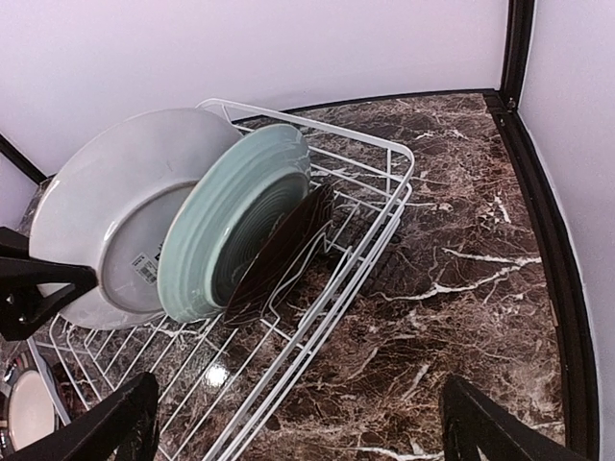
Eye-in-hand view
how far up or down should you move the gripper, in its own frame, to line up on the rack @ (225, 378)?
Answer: down 20.2 centimeters
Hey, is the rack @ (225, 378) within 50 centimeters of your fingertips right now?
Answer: yes
